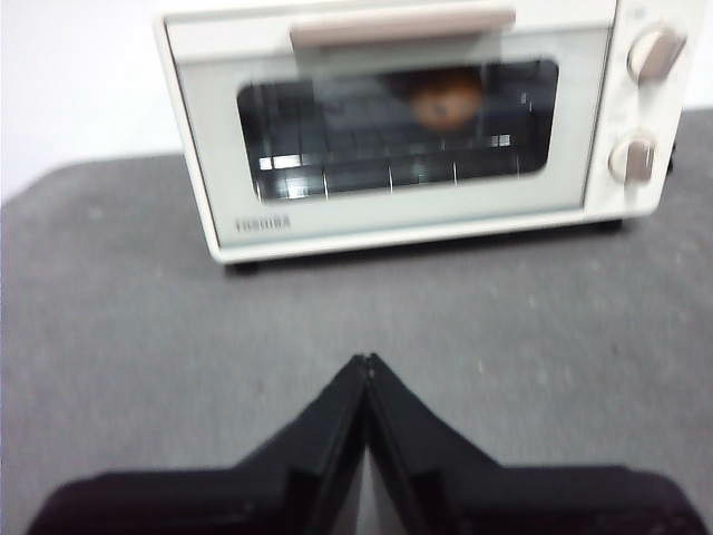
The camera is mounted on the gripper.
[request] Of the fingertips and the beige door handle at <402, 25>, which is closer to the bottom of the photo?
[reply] The fingertips.
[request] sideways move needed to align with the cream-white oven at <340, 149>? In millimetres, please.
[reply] 19 millimetres to the left.
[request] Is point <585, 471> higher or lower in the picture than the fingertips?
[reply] Lower.
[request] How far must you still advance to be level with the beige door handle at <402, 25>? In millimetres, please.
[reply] 227 millimetres.
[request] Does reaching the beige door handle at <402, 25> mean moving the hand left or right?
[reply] Right.
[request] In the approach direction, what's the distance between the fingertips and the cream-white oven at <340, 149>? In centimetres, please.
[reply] 26.9 centimetres.
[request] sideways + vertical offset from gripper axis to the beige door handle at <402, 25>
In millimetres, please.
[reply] 21 millimetres to the right, 101 millimetres up.
